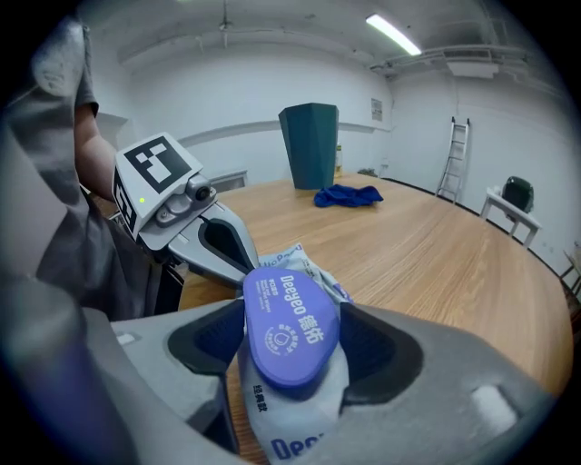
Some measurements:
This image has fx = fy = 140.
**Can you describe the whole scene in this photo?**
A gripper holds a packet with a purple lid over a wooden table, while a second gripper with black-and-white markers reaches in from the left beside a person. A dark teal container and a crumpled blue cloth sit further back on the table. Behind them is a white-walled room with a ladder and a small white table.

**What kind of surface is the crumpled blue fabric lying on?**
It is lying on a wooden tabletop with a light brown grain.

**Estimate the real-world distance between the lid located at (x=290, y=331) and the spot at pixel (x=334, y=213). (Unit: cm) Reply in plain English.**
The actual distance between the lid located at (x=290, y=331) and the spot at pixel (x=334, y=213) is close to 27.4 cm.

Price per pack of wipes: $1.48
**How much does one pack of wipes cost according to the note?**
One pack of wipes costs $1.48.

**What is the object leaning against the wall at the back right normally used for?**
Climbing to reach high places

